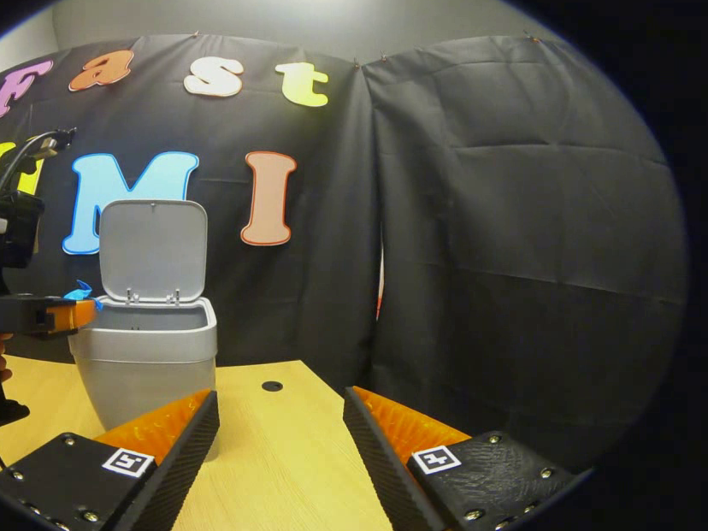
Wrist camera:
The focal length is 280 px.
Q: Camera distance of the bin seen at x=149, y=363?
A: The distance from the camera to the bin seen at x=149, y=363 is 231 mm.
Q: What's the 3D distance the spot at pixel x=314, y=293 to the bin seen at x=149, y=363?
A: The vector from the spot at pixel x=314, y=293 to the bin seen at x=149, y=363 has a length of 626 mm.
Q: How far apart, point to point, are the wooden table seen at x=277, y=475 and the spot at pixel x=250, y=300?
A: The actual distance between the wooden table seen at x=277, y=475 and the spot at pixel x=250, y=300 is close to 554 mm.
